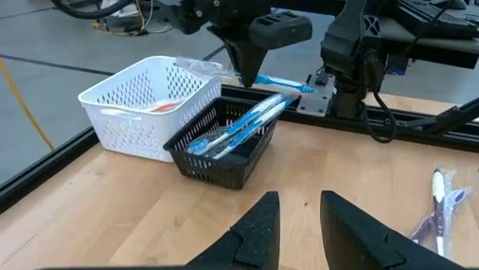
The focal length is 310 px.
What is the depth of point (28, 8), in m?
4.786
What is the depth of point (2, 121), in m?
2.135
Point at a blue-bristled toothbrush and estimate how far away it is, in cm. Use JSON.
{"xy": [213, 138], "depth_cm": 41.1}
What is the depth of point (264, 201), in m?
0.096
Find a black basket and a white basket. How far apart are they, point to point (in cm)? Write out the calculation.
Black basket: pixel (225, 172), depth: about 37.6 cm
White basket: pixel (133, 130), depth: about 40.5 cm
Gap in the image plane: about 13.8 cm
Depth gap = 40.5 - 37.6 = 2.9 cm
Total distance = sqrt(gap in the image plane^2 + depth gap^2) = sqrt(13.8^2 + 2.9^2) = 14.1 cm
